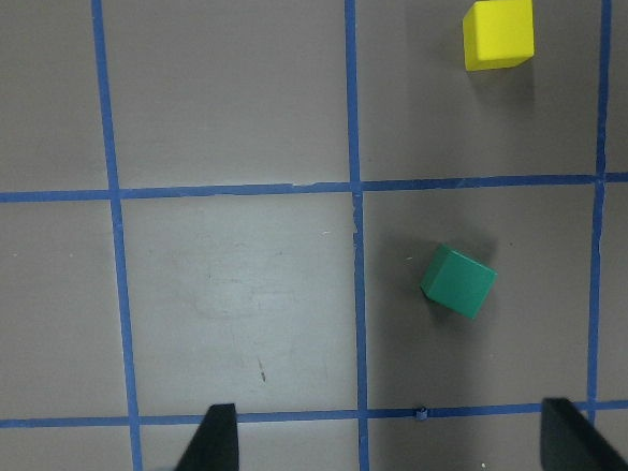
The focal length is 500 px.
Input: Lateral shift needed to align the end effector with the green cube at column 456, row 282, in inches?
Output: It's 3.4 inches right.
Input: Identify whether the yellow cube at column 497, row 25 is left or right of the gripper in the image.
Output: Right!
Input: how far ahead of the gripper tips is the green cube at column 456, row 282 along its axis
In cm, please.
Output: 29.2 centimetres ahead.
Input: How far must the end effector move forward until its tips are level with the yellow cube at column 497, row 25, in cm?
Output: Around 29.2 centimetres forward.
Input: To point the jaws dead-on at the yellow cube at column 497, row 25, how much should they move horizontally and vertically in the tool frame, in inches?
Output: Go 4.5 inches right and 8.1 inches up.
